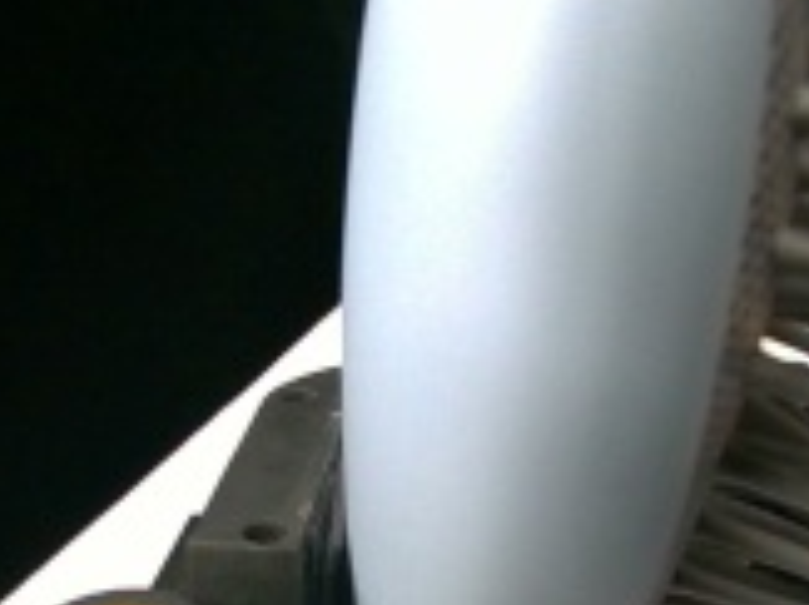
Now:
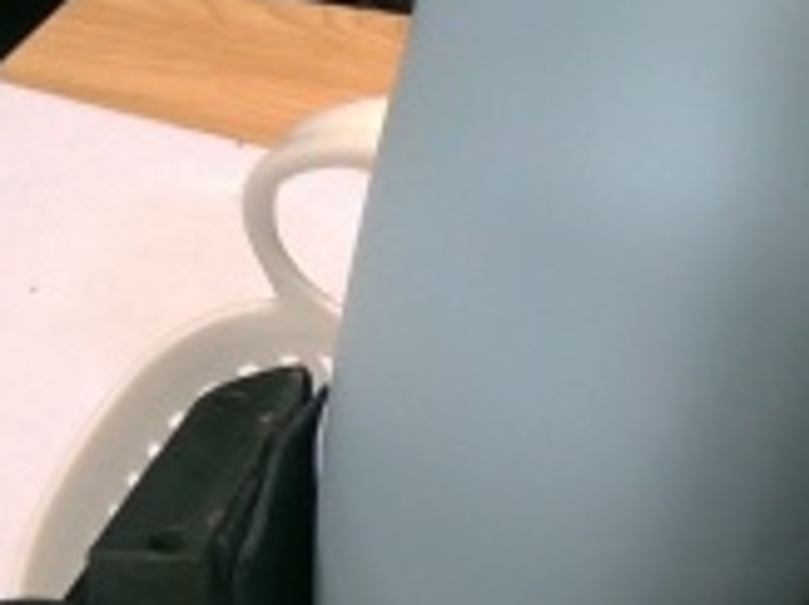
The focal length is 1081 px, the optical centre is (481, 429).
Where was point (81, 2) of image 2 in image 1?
hidden
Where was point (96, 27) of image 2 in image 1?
hidden
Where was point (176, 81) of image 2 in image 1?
hidden
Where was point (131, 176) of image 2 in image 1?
hidden
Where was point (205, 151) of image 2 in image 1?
hidden
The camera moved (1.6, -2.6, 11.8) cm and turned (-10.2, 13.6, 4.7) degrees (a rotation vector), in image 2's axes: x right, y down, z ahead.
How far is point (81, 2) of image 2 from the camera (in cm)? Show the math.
Same point in image 1: hidden, so can't triangulate
Estimated depth ≈ 52.1 cm
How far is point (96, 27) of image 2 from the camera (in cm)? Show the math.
Same point in image 1: hidden, so can't triangulate
Estimated depth ≈ 50.1 cm
